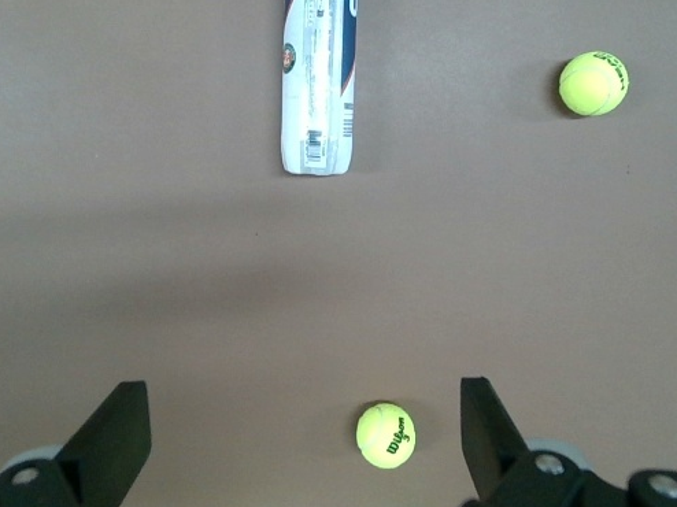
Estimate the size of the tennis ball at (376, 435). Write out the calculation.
Physical size ≈ 6.5 cm
Edges: (357, 435), (414, 435)
Size in pixels = 414 − 357 = 57 px
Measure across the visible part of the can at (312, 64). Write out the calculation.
Physical size ≈ 7.0 cm
Edges: (282, 64), (353, 66)
Size in pixels = √((353 − 282)² + (66 − 64)²) = 71 px
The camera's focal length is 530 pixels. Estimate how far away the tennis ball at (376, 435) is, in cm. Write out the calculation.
Depth = focal length × physical size ÷ size in pixels = 530 × 6.5 ÷ 57 = 60.4 cm
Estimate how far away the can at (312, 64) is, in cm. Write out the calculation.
Depth = focal length × physical size ÷ size in pixels = 530 × 7.0 ÷ 71 = 52.3 cm
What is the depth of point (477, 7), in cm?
57.9
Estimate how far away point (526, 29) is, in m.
0.584
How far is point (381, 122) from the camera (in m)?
0.596
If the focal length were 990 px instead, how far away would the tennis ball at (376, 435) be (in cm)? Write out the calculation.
Depth = focal length × physical size ÷ size in pixels = 990 × 6.5 ÷ 57 = 112.9 cm
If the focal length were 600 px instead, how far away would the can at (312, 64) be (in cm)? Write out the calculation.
Depth = focal length × physical size ÷ size in pixels = 600 × 7.0 ÷ 71 = 59.2 cm
